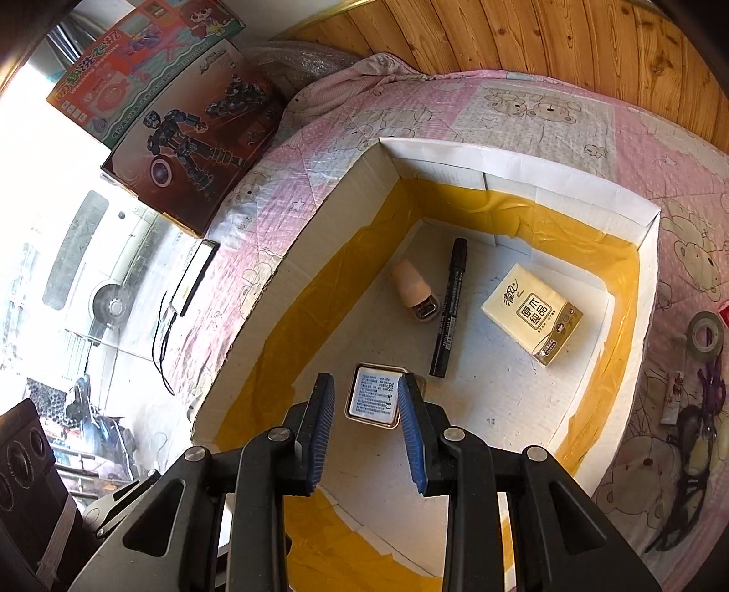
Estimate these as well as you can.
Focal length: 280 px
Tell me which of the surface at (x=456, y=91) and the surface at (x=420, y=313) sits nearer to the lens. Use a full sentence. In the comparison between the surface at (x=456, y=91) and the surface at (x=420, y=313), the closer to the camera is the surface at (x=420, y=313).
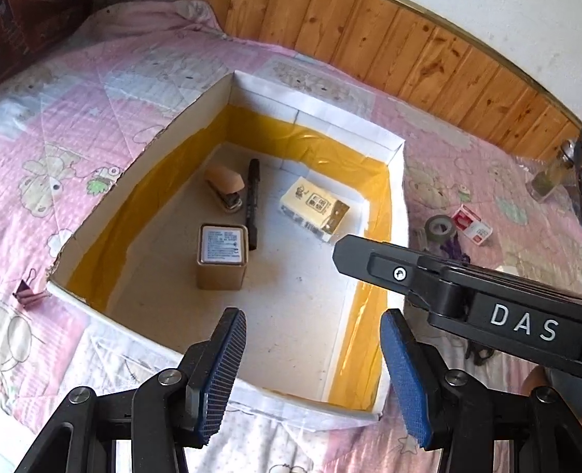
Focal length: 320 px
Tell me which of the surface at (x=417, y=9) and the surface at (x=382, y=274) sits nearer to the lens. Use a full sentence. In the comparison between the surface at (x=417, y=9) and the surface at (x=382, y=274), the closer to the camera is the surface at (x=382, y=274).
